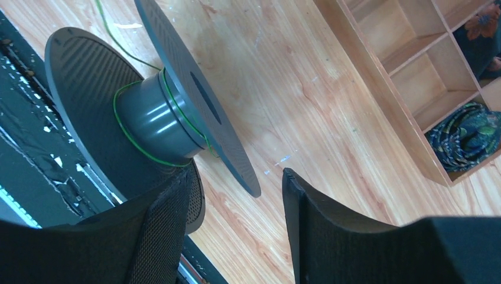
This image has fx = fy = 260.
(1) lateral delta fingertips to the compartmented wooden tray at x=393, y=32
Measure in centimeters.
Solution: right: 19.4 cm
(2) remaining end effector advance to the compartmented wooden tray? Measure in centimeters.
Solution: approximately 23.7 cm
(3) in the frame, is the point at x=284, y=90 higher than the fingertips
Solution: yes
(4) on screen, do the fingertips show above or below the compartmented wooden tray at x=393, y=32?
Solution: below
